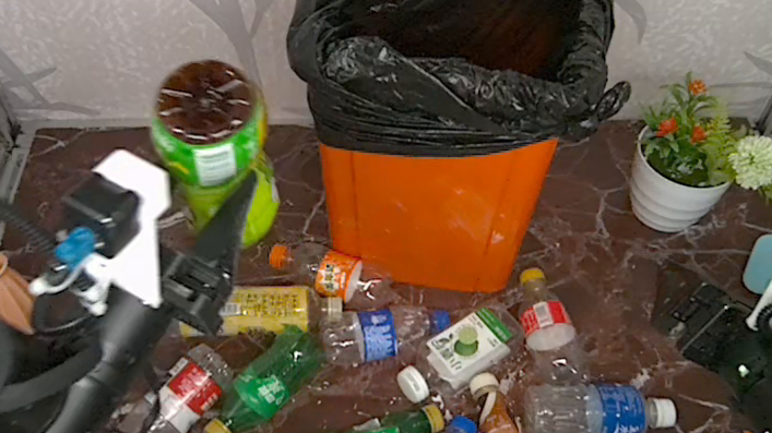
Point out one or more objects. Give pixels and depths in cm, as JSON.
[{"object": "black bin liner bag", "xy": [413, 28], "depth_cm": 102.7}, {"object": "white pot with flowers", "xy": [689, 151], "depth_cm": 100.5}, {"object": "white green lime drink bottle", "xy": [479, 338], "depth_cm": 95.6}]
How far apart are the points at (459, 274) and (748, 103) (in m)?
0.584
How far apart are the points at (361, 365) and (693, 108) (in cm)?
53.0
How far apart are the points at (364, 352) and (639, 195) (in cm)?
43.4
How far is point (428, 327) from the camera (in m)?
0.979
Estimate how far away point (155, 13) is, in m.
1.118
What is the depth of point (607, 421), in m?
0.875
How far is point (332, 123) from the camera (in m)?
0.835
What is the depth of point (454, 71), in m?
0.729
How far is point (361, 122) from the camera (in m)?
0.811
